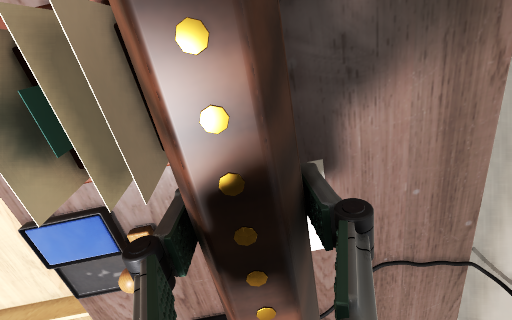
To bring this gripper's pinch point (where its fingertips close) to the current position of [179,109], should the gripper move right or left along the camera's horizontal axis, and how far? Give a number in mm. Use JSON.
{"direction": "left", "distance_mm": 20}

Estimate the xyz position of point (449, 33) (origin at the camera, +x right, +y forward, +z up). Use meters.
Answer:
(0.201, 0.271, 0.131)

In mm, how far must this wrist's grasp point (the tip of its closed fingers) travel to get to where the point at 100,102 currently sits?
119

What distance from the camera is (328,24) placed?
0.859ft

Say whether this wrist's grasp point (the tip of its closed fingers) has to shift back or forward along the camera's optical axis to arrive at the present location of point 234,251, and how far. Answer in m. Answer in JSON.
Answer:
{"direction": "back", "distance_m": 0.046}

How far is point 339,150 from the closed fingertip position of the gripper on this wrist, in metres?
0.200

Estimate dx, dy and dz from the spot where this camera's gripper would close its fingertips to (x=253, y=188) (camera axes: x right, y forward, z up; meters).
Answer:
(0.003, -0.059, 0.013)

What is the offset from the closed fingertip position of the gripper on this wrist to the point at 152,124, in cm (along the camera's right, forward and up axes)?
(-9.7, 9.9, 5.8)

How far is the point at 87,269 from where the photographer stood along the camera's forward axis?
37.8cm

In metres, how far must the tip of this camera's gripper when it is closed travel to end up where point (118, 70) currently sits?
0.153

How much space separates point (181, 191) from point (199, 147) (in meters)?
0.036

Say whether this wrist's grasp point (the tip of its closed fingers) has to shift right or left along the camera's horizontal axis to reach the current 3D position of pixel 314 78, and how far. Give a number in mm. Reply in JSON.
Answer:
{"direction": "right", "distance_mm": 68}

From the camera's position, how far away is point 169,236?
0.117 meters

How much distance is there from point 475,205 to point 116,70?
1.548 feet

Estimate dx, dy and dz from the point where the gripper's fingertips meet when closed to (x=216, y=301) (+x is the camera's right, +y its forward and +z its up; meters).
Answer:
(-0.060, 0.270, -0.207)

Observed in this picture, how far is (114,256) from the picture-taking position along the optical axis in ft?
1.161

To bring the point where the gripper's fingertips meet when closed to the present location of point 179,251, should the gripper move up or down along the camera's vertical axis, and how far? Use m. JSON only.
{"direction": "down", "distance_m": 0.019}

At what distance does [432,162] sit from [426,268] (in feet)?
0.644

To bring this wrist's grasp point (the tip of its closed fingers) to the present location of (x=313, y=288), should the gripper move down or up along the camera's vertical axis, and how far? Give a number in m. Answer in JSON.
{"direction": "down", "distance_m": 0.052}

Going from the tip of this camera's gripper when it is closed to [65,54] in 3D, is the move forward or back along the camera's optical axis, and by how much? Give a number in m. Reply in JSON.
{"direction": "forward", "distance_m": 0.040}
